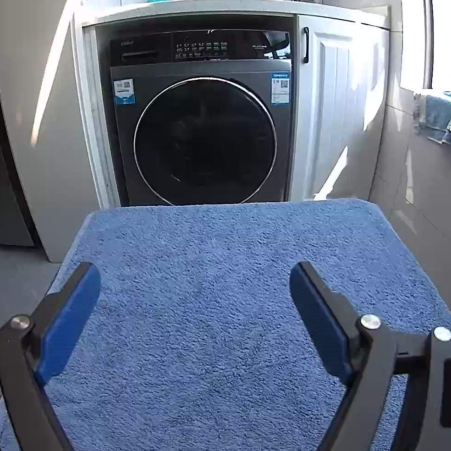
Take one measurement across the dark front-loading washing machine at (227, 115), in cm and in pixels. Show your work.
True size ~ 59.4 cm
Edge pixels: (116, 120), (292, 113)
Apparent size = sqrt((292 - 116)**2 + (120 - 113)**2) = 176 px
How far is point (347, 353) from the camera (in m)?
0.062
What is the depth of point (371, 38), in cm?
78.5
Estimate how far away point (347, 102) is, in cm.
90.6
